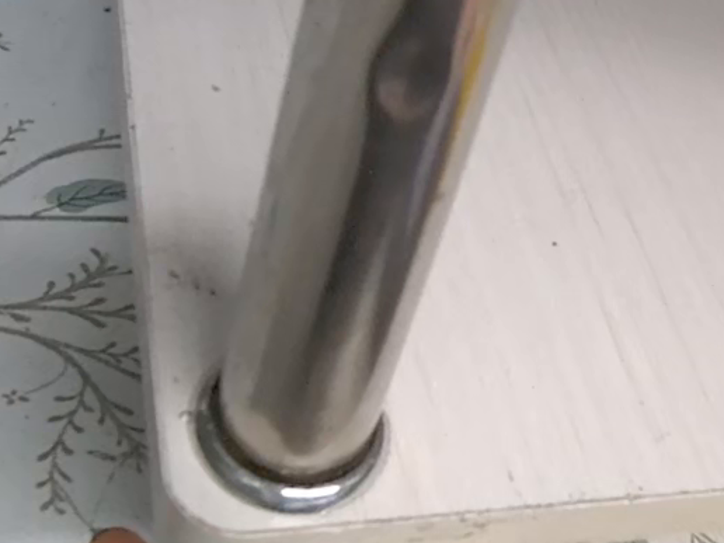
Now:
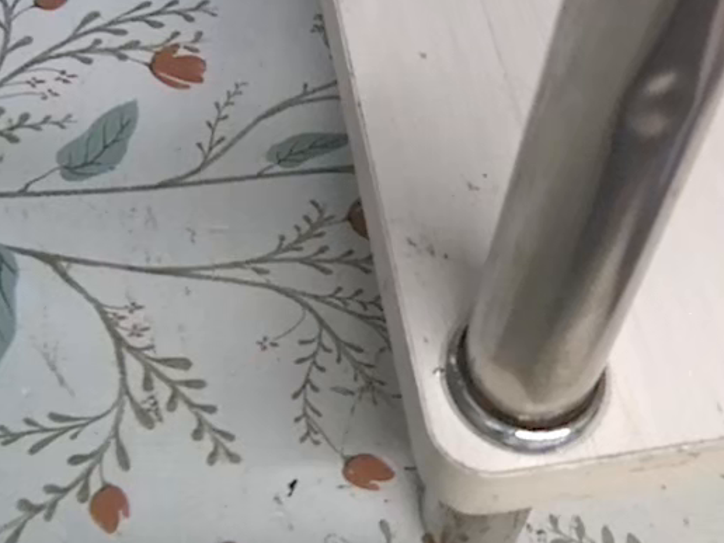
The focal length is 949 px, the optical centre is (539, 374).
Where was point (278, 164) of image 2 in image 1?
[58, 207]
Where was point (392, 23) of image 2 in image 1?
[185, 53]
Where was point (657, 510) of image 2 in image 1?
out of view
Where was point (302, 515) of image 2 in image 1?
out of view
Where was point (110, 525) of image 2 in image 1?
out of view
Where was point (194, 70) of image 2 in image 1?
out of view
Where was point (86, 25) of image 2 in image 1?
out of view
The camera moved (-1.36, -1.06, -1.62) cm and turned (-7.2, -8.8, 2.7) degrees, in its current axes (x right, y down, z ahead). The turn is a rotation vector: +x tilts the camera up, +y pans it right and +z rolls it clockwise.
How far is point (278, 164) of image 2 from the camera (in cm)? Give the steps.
Match in image 1: (58, 207)
Lens distortion: small, but non-square pixels can throw off triangulation
Depth by eye ≈ 26.9 cm
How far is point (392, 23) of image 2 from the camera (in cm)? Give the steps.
Match in image 1: (185, 53)
Lens distortion: small, but non-square pixels can throw off triangulation
Depth by eye ≈ 21.3 cm
